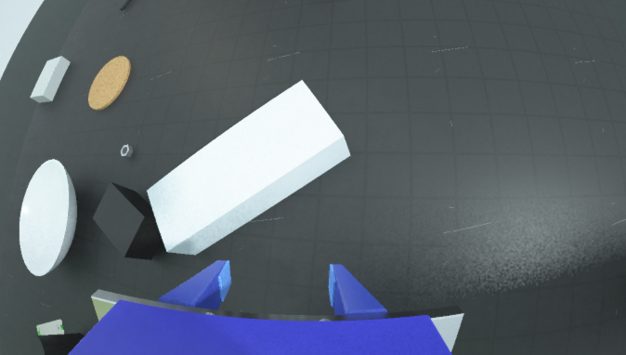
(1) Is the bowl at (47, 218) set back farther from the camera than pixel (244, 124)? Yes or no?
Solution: Yes
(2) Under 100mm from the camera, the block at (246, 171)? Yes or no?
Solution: No
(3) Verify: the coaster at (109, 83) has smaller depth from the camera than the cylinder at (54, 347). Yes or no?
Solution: No
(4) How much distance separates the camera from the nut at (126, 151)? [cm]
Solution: About 28.4cm
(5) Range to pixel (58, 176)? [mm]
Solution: About 297mm
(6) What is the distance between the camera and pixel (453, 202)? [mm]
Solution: About 204mm
